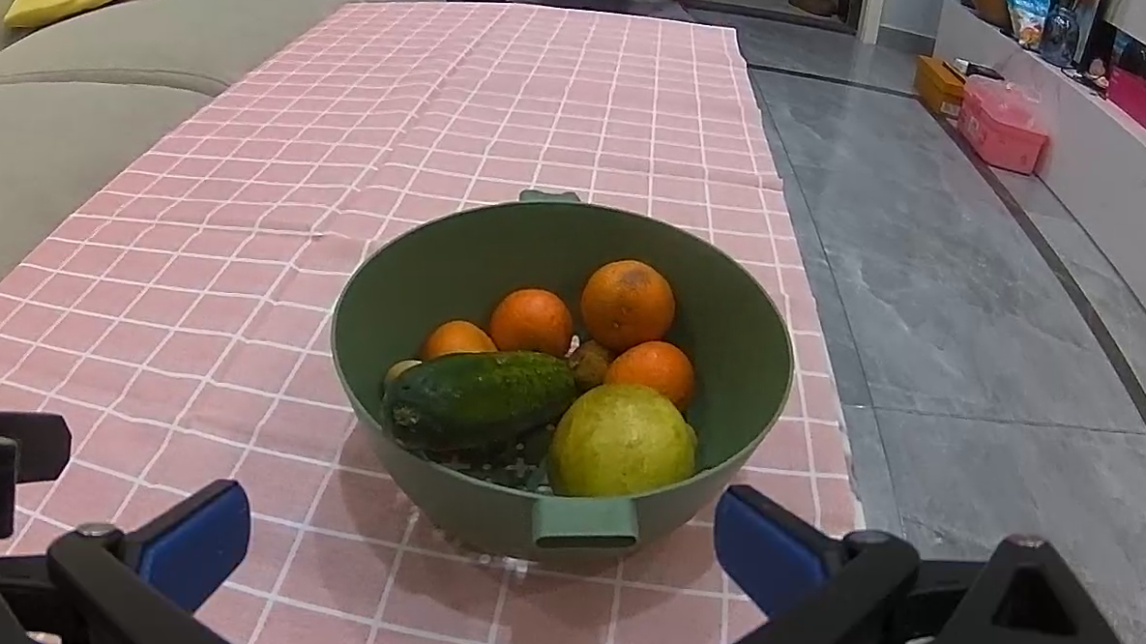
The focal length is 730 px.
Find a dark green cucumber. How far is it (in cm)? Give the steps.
Location: (486, 398)
Edge pixels: (479, 352), (479, 453)
Apparent span = 453 - 352 = 101 px
Real span ≈ 3.9 cm
Distance from the camera = focal length × real span / apparent span = 730 × 3.9 / 101 = 28.2 cm
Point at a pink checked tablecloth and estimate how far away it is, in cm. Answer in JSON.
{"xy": [264, 266], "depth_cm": 47.6}
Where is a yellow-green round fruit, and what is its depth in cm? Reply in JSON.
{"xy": [622, 442], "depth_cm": 27.2}
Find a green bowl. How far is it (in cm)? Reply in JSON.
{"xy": [748, 324], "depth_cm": 32.5}
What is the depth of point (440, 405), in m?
0.26
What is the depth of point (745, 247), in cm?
50.0
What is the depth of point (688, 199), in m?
0.55
